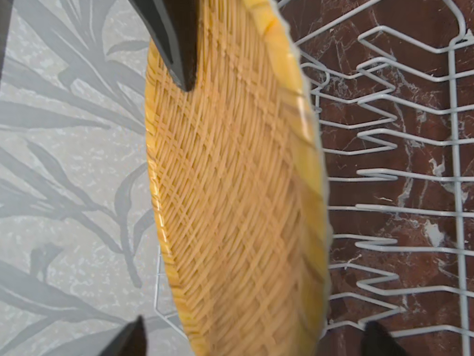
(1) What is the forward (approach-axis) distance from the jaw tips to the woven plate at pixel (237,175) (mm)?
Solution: About 57 millimetres.
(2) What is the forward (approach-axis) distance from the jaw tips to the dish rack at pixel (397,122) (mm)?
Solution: About 229 millimetres.
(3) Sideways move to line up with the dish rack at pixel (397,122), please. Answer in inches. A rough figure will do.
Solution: Right: 6 inches.
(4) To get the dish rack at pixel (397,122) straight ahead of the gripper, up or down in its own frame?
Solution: Down.
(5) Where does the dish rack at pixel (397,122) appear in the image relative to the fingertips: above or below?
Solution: Above.
